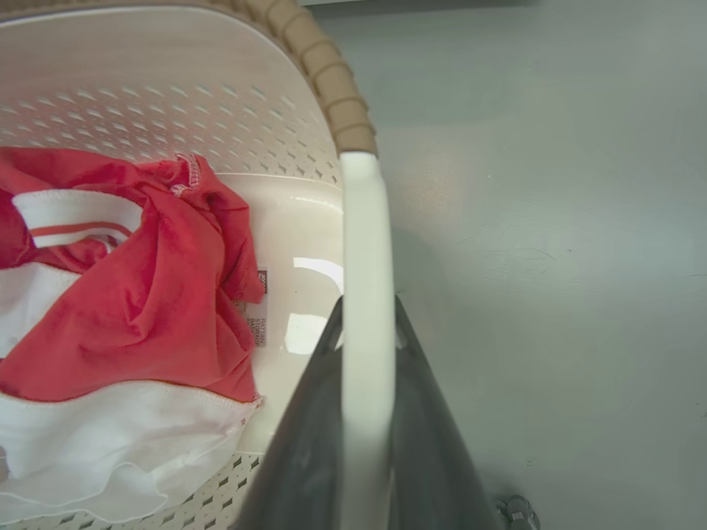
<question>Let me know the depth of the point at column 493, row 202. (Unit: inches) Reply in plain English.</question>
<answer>Roughly 12.9 inches from the viewpoint.</answer>
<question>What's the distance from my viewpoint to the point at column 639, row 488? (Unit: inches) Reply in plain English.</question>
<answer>About 11.4 inches.</answer>
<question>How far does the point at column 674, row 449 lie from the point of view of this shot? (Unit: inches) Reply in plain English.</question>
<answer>The camera is 11.2 inches from the point at column 674, row 449.</answer>
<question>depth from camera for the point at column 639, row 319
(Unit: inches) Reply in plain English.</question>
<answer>Maybe 11.6 inches.</answer>
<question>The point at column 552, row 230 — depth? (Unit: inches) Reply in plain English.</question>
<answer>Looks like 12.4 inches.</answer>
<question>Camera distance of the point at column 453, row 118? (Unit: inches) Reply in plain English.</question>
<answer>13.2 inches, roughly.</answer>
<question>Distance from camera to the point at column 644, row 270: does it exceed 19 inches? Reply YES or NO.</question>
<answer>NO</answer>
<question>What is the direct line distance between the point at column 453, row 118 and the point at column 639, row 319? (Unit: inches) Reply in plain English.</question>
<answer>I'd say 9.7 inches.</answer>
